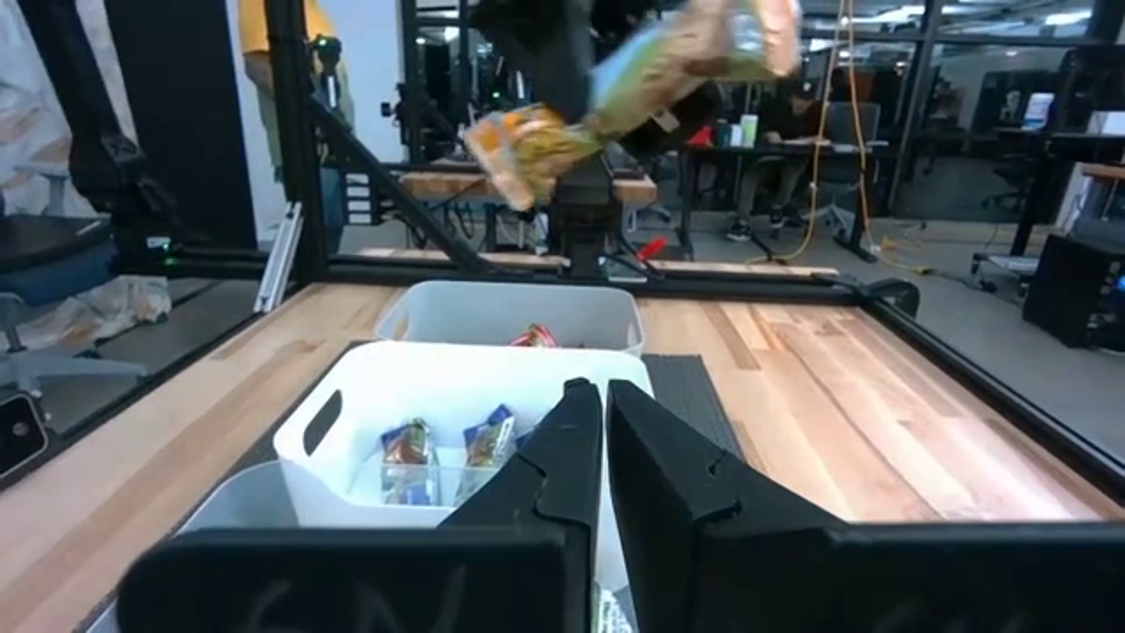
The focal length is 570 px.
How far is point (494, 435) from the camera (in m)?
0.386
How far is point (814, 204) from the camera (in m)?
4.252
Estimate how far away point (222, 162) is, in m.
2.850
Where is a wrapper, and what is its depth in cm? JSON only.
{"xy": [408, 447], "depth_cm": 37.4}
